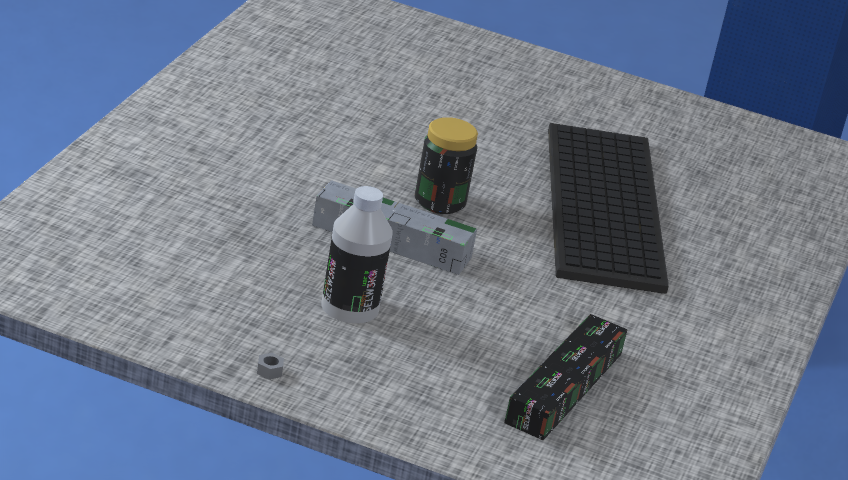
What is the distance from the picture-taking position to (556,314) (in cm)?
232.2

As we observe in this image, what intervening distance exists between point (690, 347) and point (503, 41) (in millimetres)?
738

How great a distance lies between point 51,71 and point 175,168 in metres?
2.022

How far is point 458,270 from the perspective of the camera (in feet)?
7.731

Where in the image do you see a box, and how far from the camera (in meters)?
(565, 377), 2.156 meters

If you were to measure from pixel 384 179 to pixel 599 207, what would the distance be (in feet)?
0.859

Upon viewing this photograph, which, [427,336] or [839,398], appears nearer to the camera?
[427,336]

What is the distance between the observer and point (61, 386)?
347.2cm

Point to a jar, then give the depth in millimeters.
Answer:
[446,165], 2429 millimeters

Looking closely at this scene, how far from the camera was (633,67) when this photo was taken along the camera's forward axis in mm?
4872

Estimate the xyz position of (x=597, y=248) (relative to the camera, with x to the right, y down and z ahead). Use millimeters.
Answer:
(202, 10, 2426)

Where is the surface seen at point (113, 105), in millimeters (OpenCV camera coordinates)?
(-645, -279, 4321)

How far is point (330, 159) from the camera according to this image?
8.334 ft

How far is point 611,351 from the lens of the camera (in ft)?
7.307

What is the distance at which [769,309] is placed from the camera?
2403mm

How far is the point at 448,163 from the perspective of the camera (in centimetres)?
242.8

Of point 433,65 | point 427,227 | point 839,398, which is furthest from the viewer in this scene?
point 839,398

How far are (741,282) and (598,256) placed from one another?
17.7 cm

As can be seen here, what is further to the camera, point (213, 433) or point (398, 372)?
point (213, 433)
